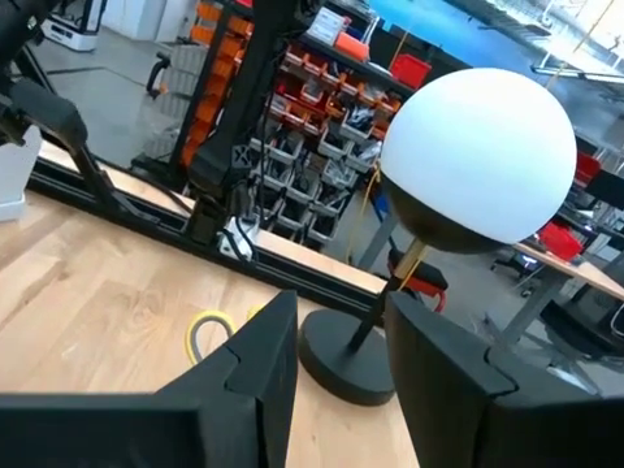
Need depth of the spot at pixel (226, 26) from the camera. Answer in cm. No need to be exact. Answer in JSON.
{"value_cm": 228}

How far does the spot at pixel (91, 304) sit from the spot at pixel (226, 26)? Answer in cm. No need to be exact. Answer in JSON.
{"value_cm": 220}

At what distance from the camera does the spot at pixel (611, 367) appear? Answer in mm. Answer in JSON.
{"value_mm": 2679}

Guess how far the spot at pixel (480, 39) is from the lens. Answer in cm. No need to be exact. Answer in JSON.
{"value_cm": 439}

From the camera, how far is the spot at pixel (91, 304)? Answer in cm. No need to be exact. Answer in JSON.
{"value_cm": 45}

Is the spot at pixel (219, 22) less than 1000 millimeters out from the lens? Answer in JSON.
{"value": false}

